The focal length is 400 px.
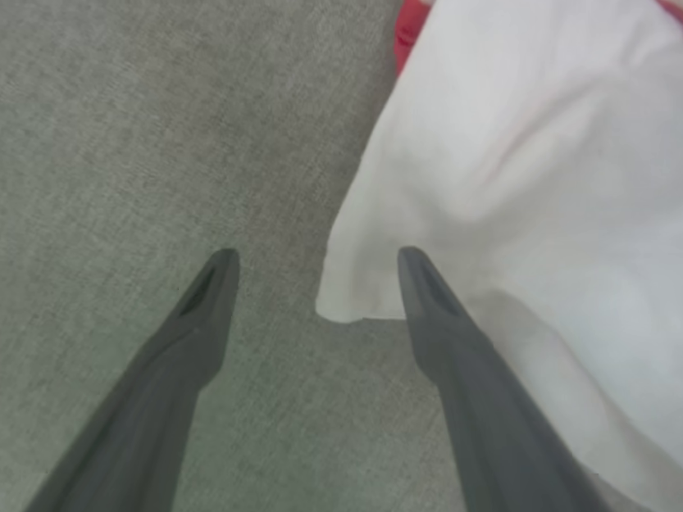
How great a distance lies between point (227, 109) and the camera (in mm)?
116

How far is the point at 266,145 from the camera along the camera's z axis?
0.385 feet

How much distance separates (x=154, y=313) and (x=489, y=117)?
0.351 feet

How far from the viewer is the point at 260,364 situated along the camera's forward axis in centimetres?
12.2

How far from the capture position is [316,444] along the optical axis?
125 mm

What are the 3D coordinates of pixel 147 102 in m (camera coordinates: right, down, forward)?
(-0.058, -0.046, 0.115)

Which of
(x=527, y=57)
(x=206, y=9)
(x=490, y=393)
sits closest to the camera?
(x=490, y=393)

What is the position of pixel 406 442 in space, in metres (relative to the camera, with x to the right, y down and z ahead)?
(0.020, 0.058, 0.127)

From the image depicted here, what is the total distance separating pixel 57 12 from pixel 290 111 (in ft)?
0.258

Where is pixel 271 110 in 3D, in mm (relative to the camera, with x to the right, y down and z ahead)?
(-21, -44, 117)

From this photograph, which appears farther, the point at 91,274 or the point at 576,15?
the point at 91,274

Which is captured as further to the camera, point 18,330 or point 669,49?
point 18,330

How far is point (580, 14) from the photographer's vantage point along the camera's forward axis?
93mm

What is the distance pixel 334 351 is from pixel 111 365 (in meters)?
0.067

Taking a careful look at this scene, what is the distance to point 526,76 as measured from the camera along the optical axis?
0.304 ft

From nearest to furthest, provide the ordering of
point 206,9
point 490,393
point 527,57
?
point 490,393, point 527,57, point 206,9

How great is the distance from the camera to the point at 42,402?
4.72 inches

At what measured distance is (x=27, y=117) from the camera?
11.5 centimetres

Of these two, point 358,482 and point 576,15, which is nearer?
point 576,15

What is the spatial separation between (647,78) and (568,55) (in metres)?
0.023

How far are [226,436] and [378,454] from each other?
4.7cm

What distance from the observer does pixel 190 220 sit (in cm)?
11.8

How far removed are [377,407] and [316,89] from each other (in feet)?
0.323
